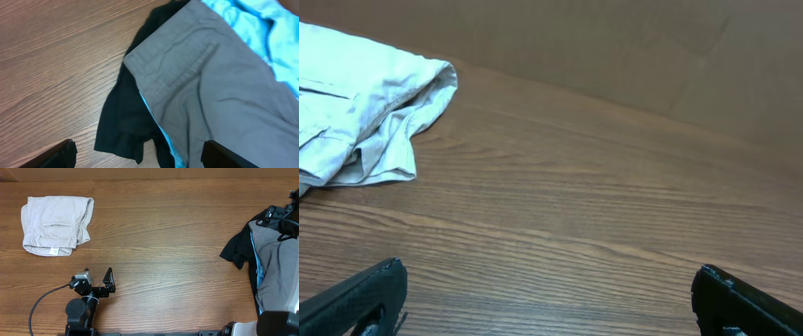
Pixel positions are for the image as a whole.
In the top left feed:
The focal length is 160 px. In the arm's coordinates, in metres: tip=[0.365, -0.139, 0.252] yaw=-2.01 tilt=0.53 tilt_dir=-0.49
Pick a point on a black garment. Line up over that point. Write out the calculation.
Black garment: at (126, 120)
Going straight down, the gripper lands at: (136, 117)
Error right in the picture ~ -0.020 m
Error up in the picture ~ -0.005 m
Picture right, in the arm's axes = (cos(yaw), sin(yaw)) = (cos(-2.01), sin(-2.01)) = (-0.425, -0.905)
Picture up, in the arm's axes = (-sin(yaw), cos(yaw)) = (0.905, -0.425)
Move = error right * picture right + error up * picture up = -0.020 * (-0.425, -0.905) + (-0.005) * (0.905, -0.425) = (0.004, 0.020) m
Goal = tip + move = (0.365, -0.139) + (0.004, 0.020) = (0.369, -0.119) m
Distance to move = sqrt(0.004**2 + 0.020**2) = 0.02040 m
Already lined up (within 0.02 m)? 0.02040 >= 0.02, so no
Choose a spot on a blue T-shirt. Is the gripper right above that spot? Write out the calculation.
Blue T-shirt: at (250, 25)
Going straight down, the gripper lands at: (136, 117)
Error right in the picture ~ 0.238 m
Error up in the picture ~ 0.194 m
Picture right, in the arm's axes = (cos(yaw), sin(yaw)) = (cos(-2.01), sin(-2.01)) = (-0.425, -0.905)
Picture up, in the arm's axes = (-sin(yaw), cos(yaw)) = (0.905, -0.425)
Move = error right * picture right + error up * picture up = 0.238 * (-0.425, -0.905) + 0.194 * (0.905, -0.425) = (0.074, -0.298) m
Goal = tip + move = (0.365, -0.139) + (0.074, -0.298) = (0.439, -0.437) m
Distance to move = sqrt(0.074**2 + (-0.298)**2) = 0.307 m
Lined up (within 0.02 m)? 0.307 >= 0.02, so no
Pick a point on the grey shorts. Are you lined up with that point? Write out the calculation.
Grey shorts: at (220, 89)
Going straight down, the gripper lands at: (136, 117)
Error right in the picture ~ 0.168 m
Error up in the picture ~ 0.057 m
Picture right, in the arm's axes = (cos(yaw), sin(yaw)) = (cos(-2.01), sin(-2.01)) = (-0.425, -0.905)
Picture up, in the arm's axes = (-sin(yaw), cos(yaw)) = (0.905, -0.425)
Move = error right * picture right + error up * picture up = 0.168 * (-0.425, -0.905) + 0.057 * (0.905, -0.425) = (-0.020, -0.176) m
Goal = tip + move = (0.365, -0.139) + (-0.020, -0.176) = (0.345, -0.315) m
Distance to move = sqrt((-0.020)**2 + (-0.176)**2) = 0.177 m
Lined up (within 0.02 m)? 0.177 >= 0.02, so no
